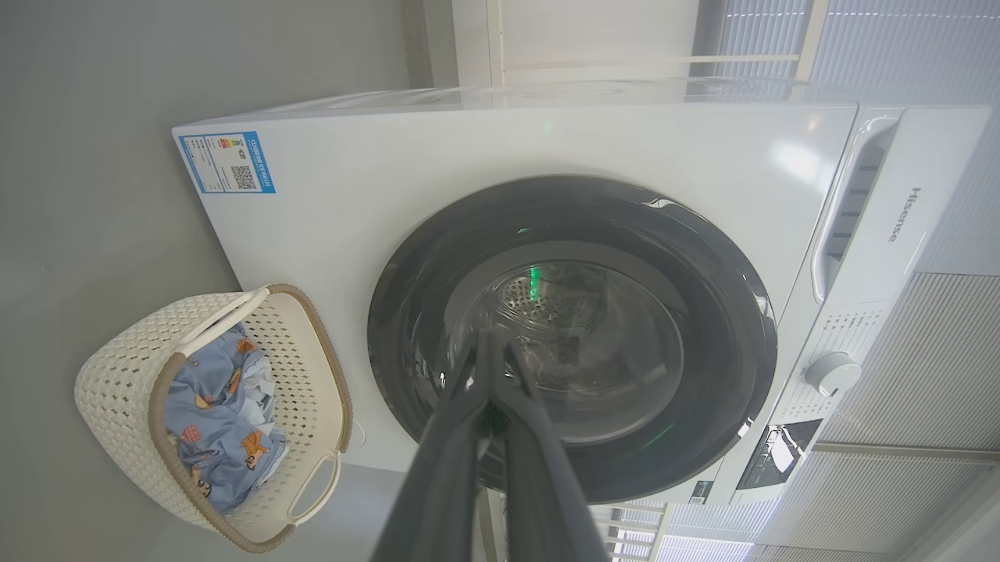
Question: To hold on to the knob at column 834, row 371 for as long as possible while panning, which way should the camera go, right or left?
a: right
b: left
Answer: a

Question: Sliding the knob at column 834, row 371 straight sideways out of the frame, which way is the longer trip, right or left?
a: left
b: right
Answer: a

